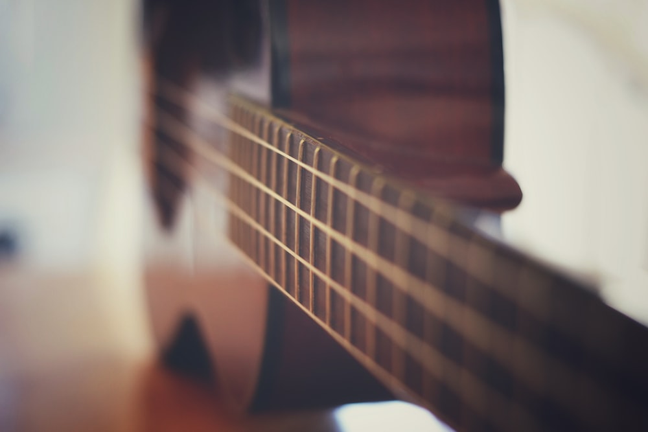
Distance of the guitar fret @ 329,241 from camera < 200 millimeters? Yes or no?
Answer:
No.
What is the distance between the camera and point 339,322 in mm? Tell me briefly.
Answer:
About 324 millimeters from the camera.
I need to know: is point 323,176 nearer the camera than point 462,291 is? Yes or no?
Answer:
No.
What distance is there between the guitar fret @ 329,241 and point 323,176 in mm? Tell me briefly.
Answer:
Estimated: 20 millimeters.
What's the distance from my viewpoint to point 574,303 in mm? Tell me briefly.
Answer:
Roughly 240 millimeters from the viewpoint.
